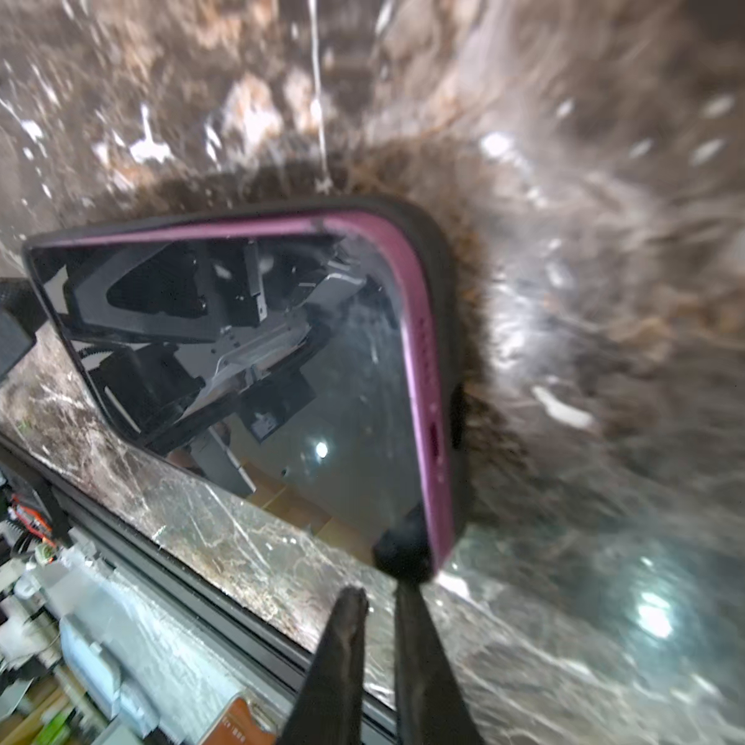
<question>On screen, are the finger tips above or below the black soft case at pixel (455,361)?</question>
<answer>In the 2D image, the finger tips are below the black soft case at pixel (455,361).</answer>
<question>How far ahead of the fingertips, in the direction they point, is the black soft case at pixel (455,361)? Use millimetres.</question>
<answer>I'd say 7 mm.</answer>
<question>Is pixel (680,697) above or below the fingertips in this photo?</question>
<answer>Pixel (680,697) appears below the fingertips in the photo.</answer>
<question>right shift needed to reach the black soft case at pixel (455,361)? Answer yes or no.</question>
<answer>Yes.</answer>
